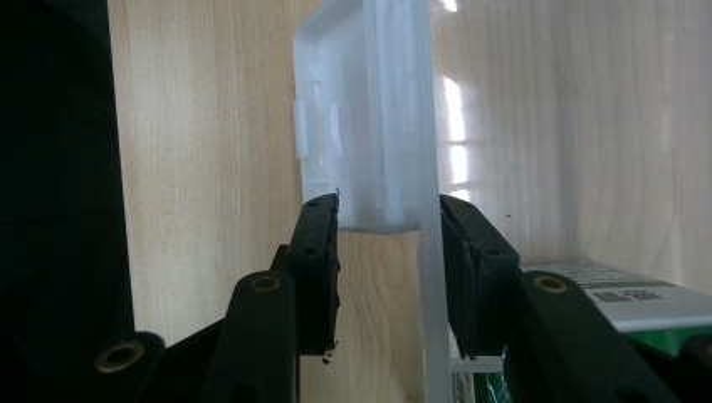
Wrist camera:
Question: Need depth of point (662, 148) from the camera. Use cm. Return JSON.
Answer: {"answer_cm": 17}

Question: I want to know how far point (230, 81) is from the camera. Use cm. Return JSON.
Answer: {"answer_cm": 18}

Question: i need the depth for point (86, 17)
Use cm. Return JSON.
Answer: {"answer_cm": 23}

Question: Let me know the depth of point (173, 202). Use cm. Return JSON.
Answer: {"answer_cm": 18}

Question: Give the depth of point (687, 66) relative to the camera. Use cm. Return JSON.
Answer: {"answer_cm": 17}

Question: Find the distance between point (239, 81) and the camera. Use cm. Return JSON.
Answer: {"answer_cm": 18}

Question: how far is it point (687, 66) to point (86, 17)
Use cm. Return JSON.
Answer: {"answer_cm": 34}

